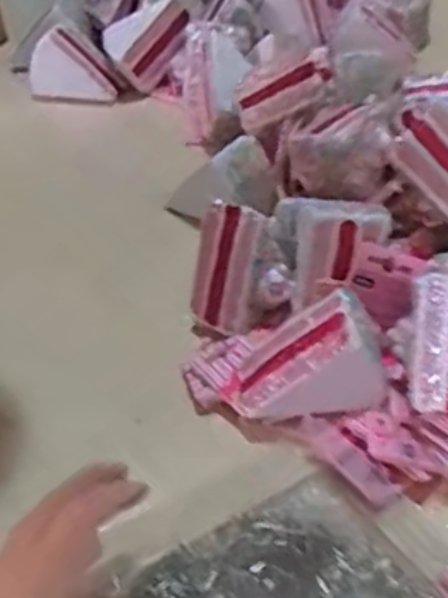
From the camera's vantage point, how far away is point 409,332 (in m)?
0.536

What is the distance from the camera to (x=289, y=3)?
0.970 m

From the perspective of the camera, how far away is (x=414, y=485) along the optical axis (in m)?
0.500

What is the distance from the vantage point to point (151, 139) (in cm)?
87.5

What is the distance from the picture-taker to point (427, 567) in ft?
1.505

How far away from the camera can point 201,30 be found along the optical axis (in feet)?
2.980

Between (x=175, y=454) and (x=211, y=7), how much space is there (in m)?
0.470

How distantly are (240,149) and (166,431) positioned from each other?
0.277 m

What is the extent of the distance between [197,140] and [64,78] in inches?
6.78

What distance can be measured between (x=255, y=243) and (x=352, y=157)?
0.332ft

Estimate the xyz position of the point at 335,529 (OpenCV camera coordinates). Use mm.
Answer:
(62, 129, 482)

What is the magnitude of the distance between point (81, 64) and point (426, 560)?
65.0 cm

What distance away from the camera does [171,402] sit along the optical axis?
2.723 feet

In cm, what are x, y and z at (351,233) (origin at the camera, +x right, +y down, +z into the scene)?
(8.3, -4.2, 57.1)

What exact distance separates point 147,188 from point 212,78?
0.398 ft

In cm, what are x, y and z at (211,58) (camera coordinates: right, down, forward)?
(-1.0, -22.9, 86.8)

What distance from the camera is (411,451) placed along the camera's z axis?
506 mm

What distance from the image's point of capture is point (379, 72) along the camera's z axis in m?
0.867
